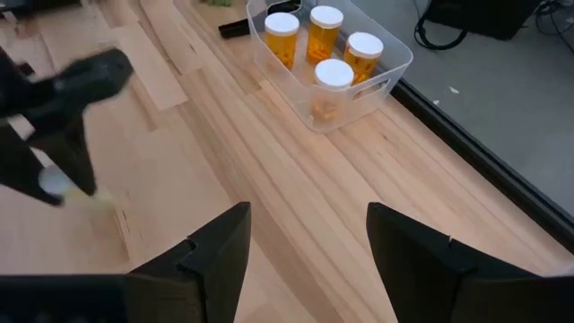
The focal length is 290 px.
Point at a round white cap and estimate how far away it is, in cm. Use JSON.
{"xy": [326, 14], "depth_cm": 39.3}
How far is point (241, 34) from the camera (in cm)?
47.1
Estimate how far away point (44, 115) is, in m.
0.194
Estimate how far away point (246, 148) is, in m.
0.354
